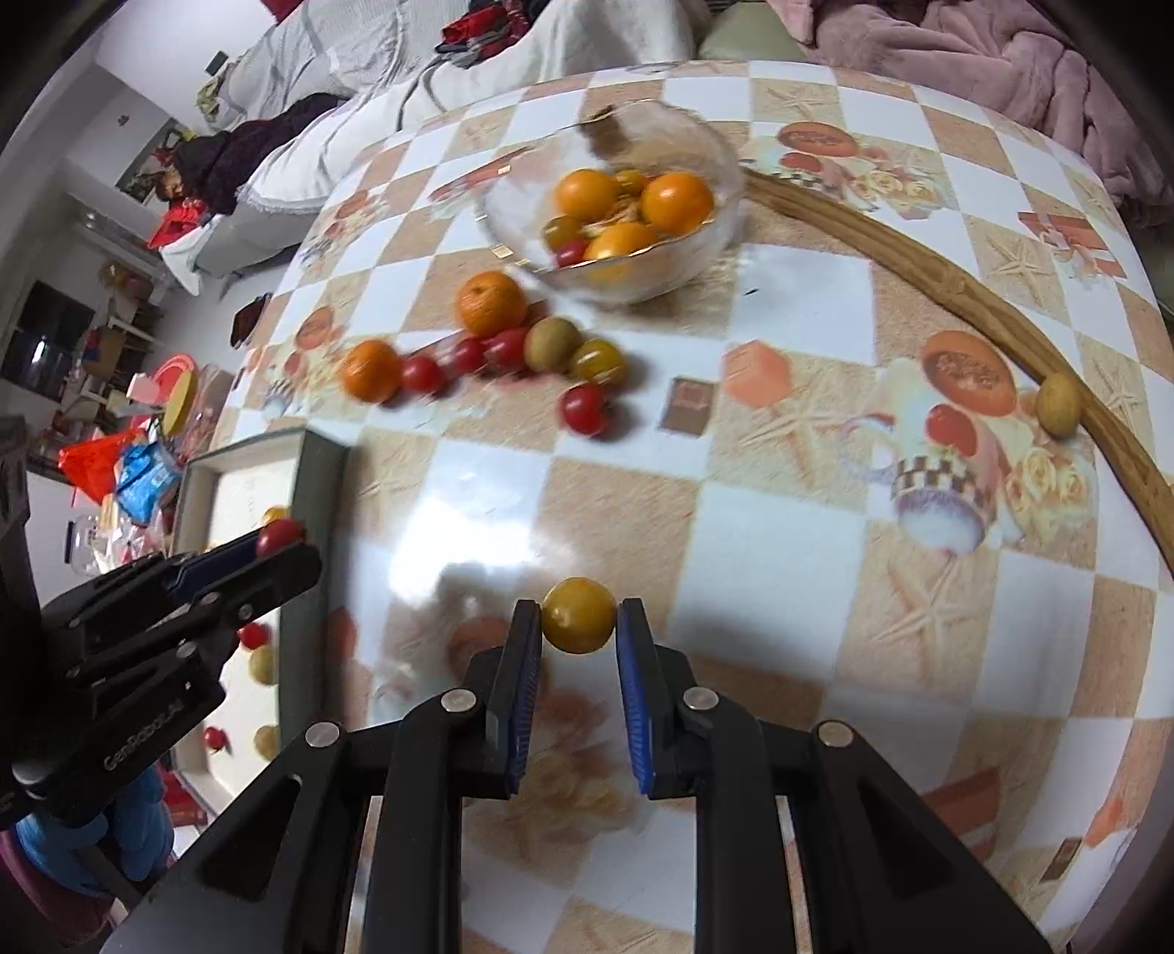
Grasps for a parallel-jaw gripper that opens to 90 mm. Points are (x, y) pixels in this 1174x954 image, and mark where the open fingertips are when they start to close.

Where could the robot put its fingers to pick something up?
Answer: [[423, 421], [441, 342]]

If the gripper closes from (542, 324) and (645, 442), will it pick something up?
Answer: No

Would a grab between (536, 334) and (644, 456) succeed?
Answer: No

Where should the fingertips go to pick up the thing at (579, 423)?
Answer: [[551, 311], [627, 460]]

